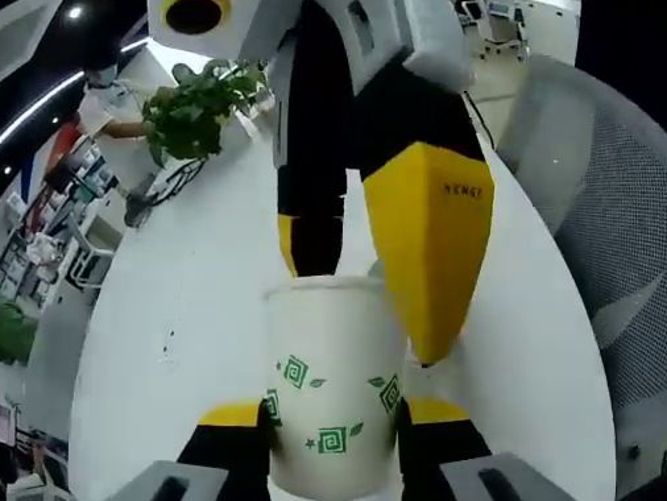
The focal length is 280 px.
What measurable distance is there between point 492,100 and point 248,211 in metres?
2.161

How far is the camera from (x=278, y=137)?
5.17 inches

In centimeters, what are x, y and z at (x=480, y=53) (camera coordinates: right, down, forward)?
(168.9, -231.5, 228.4)

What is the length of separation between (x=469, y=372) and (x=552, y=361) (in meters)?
0.088

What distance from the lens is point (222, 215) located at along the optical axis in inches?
22.56

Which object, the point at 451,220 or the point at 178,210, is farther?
the point at 178,210

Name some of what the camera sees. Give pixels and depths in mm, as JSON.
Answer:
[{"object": "white table", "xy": [203, 284], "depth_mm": 462}, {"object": "green-patterned paper cup", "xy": [335, 383], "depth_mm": 82}]

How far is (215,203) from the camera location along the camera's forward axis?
625 millimetres

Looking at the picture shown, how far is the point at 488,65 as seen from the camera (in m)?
2.089

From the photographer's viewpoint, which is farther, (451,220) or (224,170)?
(224,170)

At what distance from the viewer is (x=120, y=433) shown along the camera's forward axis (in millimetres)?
336

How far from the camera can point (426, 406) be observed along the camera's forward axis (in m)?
0.088

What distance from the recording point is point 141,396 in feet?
1.211

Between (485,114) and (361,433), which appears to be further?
(485,114)

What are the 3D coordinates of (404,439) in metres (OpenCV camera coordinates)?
(0.025, 0.065, 0.079)

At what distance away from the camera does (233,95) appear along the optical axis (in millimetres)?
655

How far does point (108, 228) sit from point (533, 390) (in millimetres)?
3241

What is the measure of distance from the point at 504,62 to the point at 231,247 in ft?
10.625
